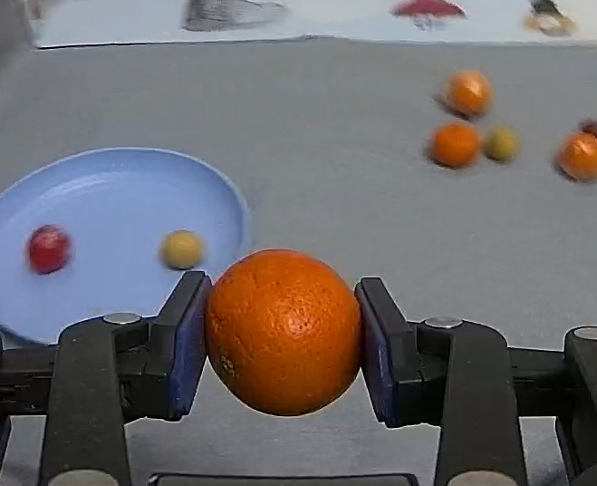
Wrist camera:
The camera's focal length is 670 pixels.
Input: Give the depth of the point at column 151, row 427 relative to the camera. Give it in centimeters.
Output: Its depth is about 37.1 centimeters.
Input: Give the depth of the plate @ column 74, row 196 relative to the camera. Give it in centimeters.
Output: Its depth is about 50.4 centimeters.
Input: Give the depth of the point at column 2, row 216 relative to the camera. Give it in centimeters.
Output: Its depth is about 47.5 centimeters.
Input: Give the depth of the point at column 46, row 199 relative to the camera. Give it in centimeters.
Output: Its depth is about 49.9 centimeters.
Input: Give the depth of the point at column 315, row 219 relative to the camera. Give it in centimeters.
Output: Its depth is about 49.3 centimeters.
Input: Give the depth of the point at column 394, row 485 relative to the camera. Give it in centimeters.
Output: Its depth is about 6.3 centimeters.
